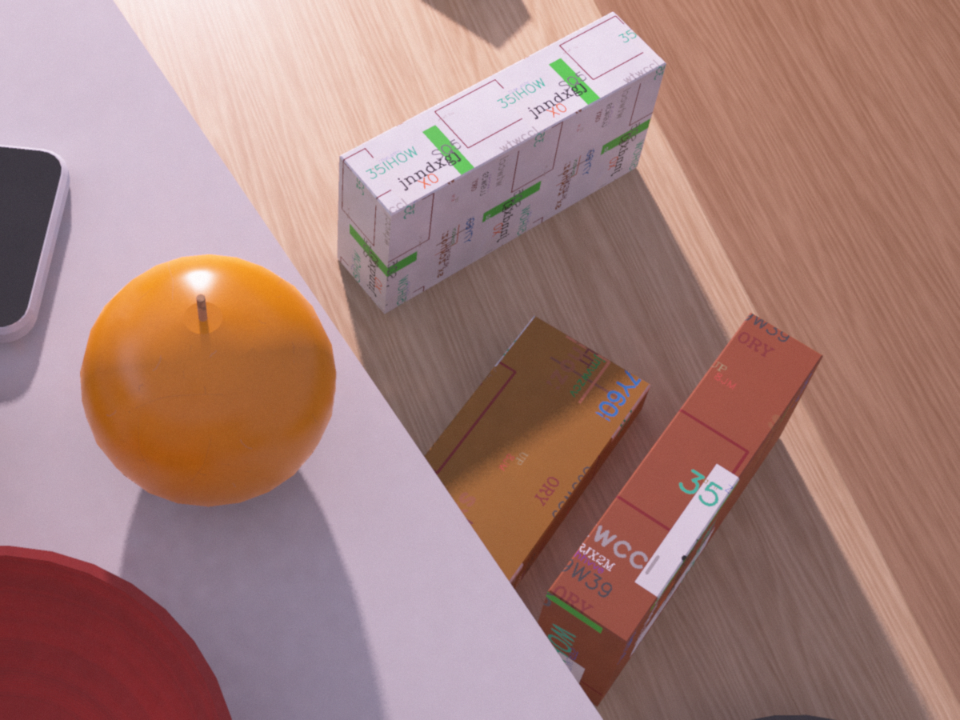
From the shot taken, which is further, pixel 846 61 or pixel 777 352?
pixel 846 61

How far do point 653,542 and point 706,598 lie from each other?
90 millimetres

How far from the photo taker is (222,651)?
462 mm

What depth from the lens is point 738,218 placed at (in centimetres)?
177.6

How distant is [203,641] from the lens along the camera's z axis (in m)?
0.464

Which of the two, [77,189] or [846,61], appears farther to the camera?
[846,61]

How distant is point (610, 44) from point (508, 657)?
41.4 centimetres

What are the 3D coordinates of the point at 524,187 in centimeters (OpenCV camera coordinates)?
(2.3, -8.8, 79.4)

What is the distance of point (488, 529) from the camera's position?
714 mm

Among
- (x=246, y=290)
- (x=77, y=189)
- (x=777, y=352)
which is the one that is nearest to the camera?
(x=246, y=290)

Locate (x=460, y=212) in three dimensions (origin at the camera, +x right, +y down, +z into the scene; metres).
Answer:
(-0.010, -0.073, 0.770)

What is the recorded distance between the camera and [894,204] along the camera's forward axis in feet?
5.927

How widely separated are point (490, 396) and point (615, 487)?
76mm

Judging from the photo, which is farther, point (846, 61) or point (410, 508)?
point (846, 61)

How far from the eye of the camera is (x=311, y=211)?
32.67 inches

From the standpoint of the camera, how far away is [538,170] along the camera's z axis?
0.790 meters

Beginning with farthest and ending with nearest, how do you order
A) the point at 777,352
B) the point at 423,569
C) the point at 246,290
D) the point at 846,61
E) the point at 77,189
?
the point at 846,61
the point at 777,352
the point at 77,189
the point at 423,569
the point at 246,290

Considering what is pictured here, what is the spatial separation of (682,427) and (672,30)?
4.299ft

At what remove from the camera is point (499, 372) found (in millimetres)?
758

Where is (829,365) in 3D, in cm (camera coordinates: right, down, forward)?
(37.6, 0.6, 168.3)

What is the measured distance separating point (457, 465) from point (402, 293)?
11.0 cm

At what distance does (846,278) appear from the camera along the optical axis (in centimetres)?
174.5

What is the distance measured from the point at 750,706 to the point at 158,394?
0.378 meters
